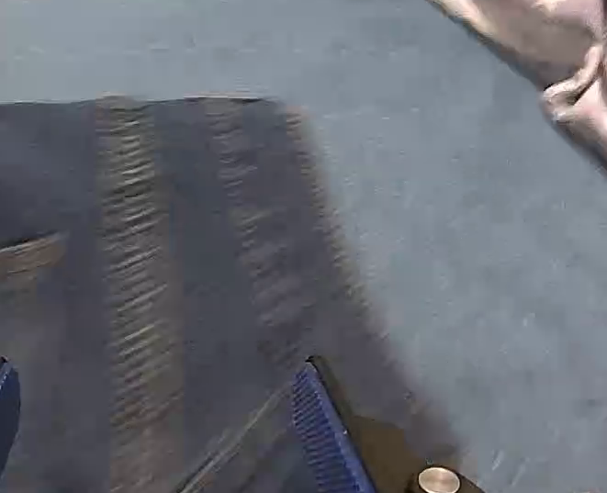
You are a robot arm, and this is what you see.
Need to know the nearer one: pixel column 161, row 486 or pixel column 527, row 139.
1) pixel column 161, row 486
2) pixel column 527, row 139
1
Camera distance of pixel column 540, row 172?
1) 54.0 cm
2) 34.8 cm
2
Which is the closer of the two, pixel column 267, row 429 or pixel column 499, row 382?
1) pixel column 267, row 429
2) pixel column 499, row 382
1
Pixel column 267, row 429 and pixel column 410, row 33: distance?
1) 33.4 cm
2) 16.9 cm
1
